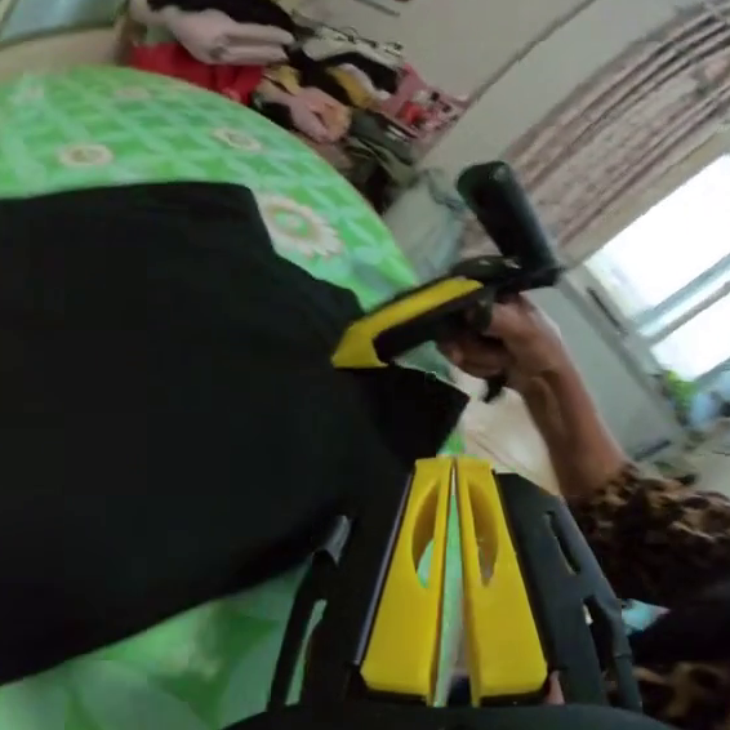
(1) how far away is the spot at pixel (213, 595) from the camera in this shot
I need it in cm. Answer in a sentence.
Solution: The distance from the camera to the spot at pixel (213, 595) is 12.1 cm.
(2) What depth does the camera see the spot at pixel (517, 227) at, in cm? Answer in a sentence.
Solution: From where the picture was taken, the spot at pixel (517, 227) is about 23.5 cm away.
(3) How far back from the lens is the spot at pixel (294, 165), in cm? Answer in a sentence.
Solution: The distance from the camera to the spot at pixel (294, 165) is 49.9 cm.
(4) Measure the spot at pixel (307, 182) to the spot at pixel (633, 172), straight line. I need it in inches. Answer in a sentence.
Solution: A straight line from the spot at pixel (307, 182) to the spot at pixel (633, 172) would be 68.2 in long.
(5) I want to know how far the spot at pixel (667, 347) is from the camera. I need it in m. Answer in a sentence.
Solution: The distance from the camera to the spot at pixel (667, 347) is 2.057 m.
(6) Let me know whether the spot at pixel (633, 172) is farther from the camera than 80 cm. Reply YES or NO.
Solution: YES
